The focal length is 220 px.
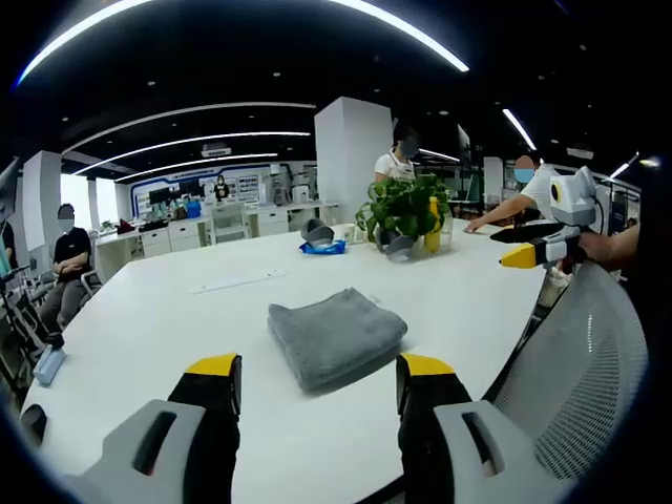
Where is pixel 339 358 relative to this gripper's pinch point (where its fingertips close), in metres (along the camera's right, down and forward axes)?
(0.018, 0.084, 0.143)

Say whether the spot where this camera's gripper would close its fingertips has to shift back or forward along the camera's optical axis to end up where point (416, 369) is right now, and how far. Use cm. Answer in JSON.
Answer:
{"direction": "back", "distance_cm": 4.1}

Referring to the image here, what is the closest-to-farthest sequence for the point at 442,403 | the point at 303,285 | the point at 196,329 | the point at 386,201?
the point at 442,403 < the point at 196,329 < the point at 303,285 < the point at 386,201

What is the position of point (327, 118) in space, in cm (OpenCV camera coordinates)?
(-1.8, -259.6, 362.6)

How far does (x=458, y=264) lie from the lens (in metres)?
0.656

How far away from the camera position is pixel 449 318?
37.7 cm

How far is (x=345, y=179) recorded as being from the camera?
344.3cm

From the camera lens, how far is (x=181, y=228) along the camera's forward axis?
2.285 meters

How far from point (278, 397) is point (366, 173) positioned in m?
3.696

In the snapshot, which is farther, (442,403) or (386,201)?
(386,201)

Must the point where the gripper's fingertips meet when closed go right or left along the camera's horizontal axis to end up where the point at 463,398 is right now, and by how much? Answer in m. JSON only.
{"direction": "right", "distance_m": 0.052}

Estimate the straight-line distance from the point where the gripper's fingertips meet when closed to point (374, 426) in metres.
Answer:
0.163

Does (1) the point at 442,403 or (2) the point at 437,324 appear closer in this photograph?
(1) the point at 442,403

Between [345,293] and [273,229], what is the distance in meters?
2.664

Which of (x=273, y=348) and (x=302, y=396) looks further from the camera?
(x=273, y=348)

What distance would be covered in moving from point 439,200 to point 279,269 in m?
0.640

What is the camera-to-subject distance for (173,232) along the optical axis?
7.347ft

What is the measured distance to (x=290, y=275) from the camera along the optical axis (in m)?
0.640

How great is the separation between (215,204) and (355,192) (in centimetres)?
222.5

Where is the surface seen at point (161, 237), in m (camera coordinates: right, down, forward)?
(-2.049, -0.217, 2.158)

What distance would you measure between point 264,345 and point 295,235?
2.939 ft

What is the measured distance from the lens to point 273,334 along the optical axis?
0.369 metres

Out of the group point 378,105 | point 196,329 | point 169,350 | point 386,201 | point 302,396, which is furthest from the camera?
point 378,105

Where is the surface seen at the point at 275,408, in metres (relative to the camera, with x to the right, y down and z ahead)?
(-0.064, 0.186, 0.217)

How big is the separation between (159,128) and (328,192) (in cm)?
398.8

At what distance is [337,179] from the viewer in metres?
3.636

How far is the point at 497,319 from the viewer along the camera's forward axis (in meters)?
0.341
